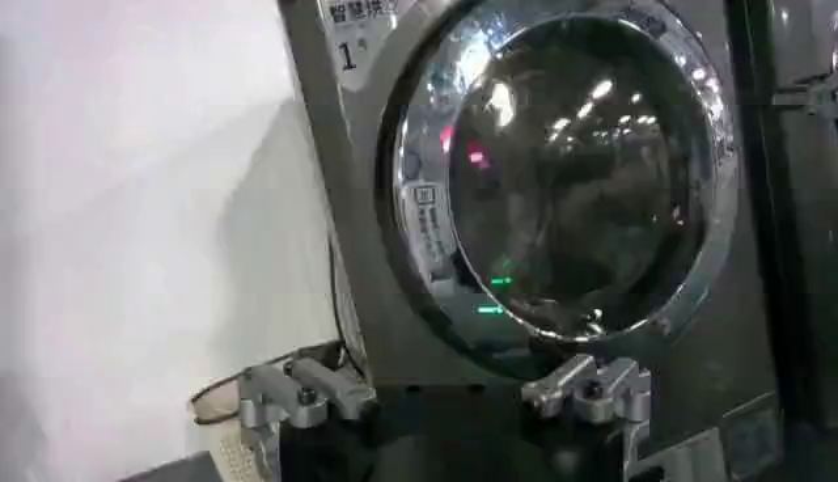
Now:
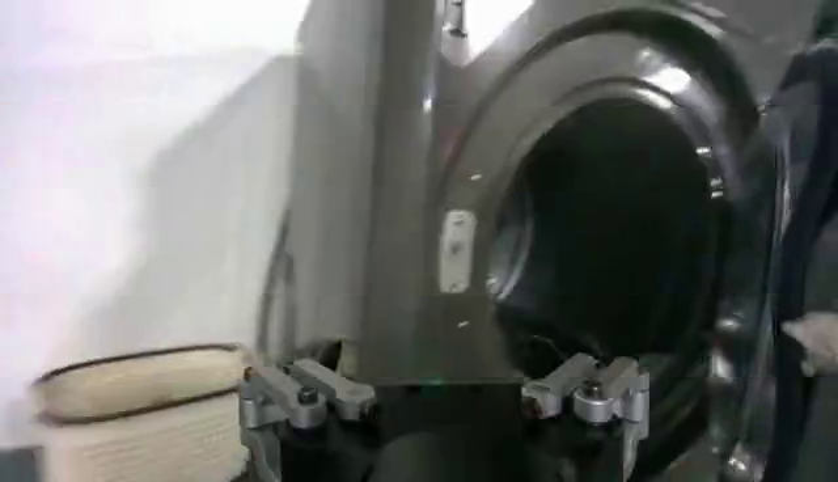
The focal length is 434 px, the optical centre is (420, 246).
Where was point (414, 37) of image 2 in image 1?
[318, 89]
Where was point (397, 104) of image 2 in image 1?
[323, 141]
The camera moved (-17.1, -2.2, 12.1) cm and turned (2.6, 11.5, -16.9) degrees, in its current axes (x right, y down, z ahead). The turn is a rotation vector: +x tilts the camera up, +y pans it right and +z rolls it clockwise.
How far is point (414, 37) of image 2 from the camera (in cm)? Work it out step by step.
Same point in image 1: (318, 89)
Lens distortion: small
With the camera's turn undone = (318, 89) rotated by (-2.6, -11.5, 16.9) degrees = (275, 66)
Shift in x = 275 - 414 = -139 px
Pixels from centre = 275 - 420 = -145 px
Depth = (focal length * move right - pixels from centre * move ahead) / shift = (434 * (-17.1) - (-145) * 12.1) / (-139) = (-7421.4 - (-1754.5)) / (-139) = -5666.9 / (-139) = 40.8 cm
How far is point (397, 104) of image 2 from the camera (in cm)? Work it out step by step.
Same point in image 1: (323, 141)
Lens distortion: small
With the camera's turn undone = (323, 141) rotated by (-2.6, -11.5, 16.9) degrees = (264, 118)
Shift in x = 264 - 397 = -133 px
Pixels from centre = 264 - 420 = -156 px
Depth = (focal length * move right - pixels from centre * move ahead) / shift = (434 * (-17.1) - (-156) * 12.1) / (-133) = (-7421.4 - (-1887.6)) / (-133) = -5533.8 / (-133) = 41.6 cm
